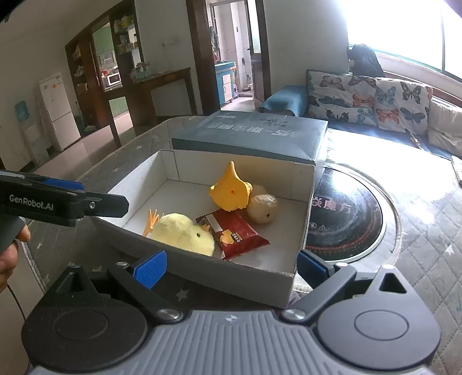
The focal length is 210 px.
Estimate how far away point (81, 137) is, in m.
3.218
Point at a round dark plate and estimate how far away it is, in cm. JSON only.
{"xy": [345, 219], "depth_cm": 29.1}
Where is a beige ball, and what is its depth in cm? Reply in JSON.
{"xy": [263, 206], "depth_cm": 27.4}
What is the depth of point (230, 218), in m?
0.276
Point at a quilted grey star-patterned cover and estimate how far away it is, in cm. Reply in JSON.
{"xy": [382, 163], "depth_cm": 39.7}
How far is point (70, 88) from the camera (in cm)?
288.4
